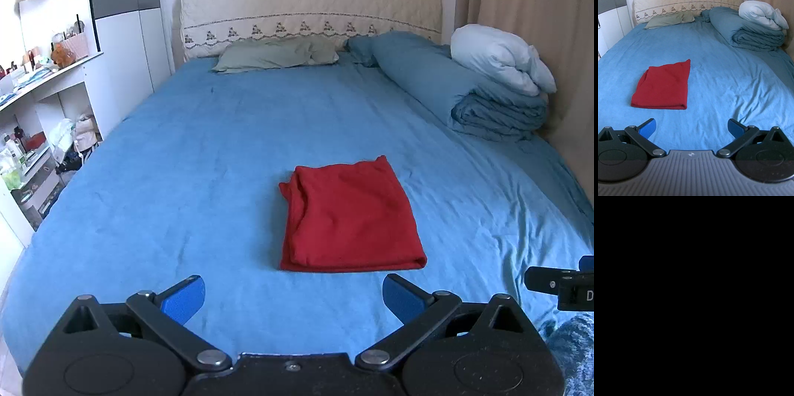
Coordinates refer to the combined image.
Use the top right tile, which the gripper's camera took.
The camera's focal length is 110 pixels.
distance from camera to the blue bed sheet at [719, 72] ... 51.1 centimetres
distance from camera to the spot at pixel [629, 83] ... 48.6 centimetres
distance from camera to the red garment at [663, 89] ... 42.5 centimetres
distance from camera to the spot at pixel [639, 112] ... 37.9 centimetres
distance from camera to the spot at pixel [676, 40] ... 80.3 centimetres
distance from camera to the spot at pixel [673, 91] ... 41.0 centimetres
